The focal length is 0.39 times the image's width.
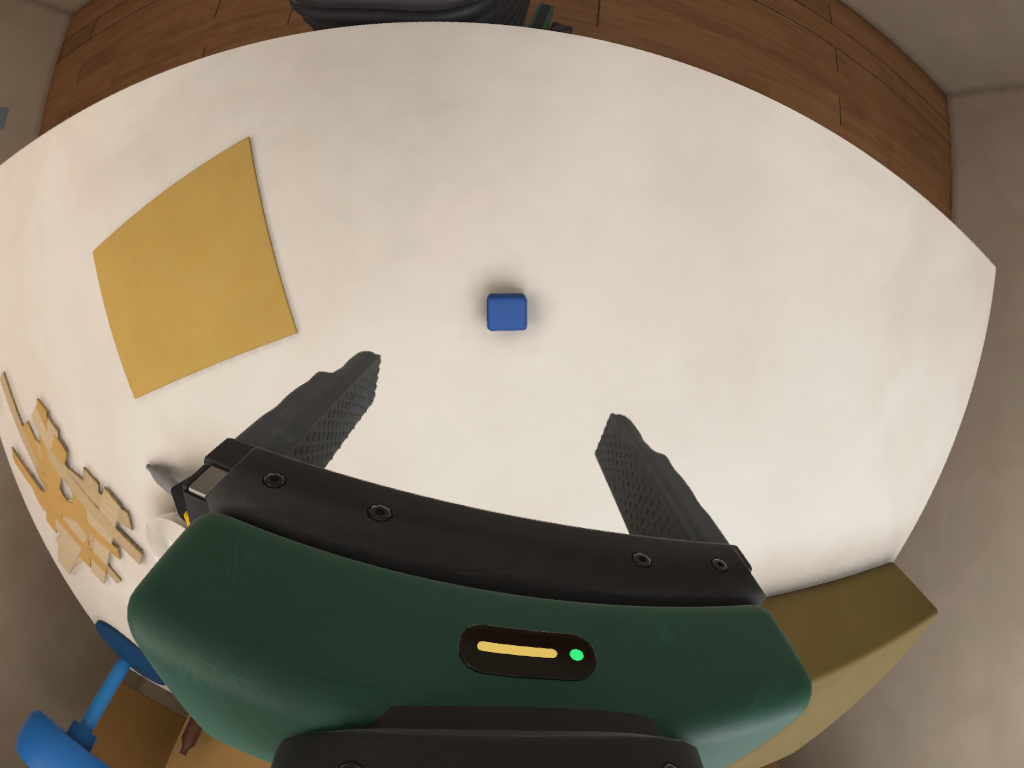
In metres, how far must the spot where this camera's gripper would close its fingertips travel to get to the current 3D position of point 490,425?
0.256

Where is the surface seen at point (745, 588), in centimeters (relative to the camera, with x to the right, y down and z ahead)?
(4.9, 4.3, 6.6)

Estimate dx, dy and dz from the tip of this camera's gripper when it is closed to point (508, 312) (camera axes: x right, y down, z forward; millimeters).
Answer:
(6, -77, 180)

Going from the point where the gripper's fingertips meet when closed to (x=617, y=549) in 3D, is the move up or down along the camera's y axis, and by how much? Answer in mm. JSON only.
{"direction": "down", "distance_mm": 22}

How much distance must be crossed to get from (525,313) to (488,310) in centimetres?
3.5

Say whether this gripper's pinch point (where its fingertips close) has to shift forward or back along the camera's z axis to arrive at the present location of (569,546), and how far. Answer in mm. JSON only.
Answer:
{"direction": "back", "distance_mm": 115}

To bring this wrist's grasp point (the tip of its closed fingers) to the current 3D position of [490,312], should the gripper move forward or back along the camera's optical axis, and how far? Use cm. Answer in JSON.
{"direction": "forward", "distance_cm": 18.0}

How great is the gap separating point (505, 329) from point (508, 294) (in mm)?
36

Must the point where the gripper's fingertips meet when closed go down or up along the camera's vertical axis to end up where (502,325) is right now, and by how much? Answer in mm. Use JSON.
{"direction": "up", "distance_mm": 66}

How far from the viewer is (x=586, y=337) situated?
410 millimetres

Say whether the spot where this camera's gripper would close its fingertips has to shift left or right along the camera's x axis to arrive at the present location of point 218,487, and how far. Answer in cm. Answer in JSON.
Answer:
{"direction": "left", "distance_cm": 4.1}

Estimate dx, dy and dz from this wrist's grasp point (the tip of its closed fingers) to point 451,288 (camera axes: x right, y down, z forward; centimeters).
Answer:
(-5.2, -10.7, 20.3)

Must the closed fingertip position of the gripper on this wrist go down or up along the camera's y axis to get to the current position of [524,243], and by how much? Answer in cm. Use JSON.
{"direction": "up", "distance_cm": 14.9}

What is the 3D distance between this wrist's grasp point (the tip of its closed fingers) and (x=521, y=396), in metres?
0.244

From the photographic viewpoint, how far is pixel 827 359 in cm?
42.9

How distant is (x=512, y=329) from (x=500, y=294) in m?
0.037

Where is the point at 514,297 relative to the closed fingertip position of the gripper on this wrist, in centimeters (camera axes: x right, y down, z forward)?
(1.1, -9.1, 17.7)

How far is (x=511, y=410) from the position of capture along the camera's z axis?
0.434 metres

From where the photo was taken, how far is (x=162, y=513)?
1.572ft

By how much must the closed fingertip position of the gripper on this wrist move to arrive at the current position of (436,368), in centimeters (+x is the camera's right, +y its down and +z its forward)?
(-7.1, -2.7, 23.0)
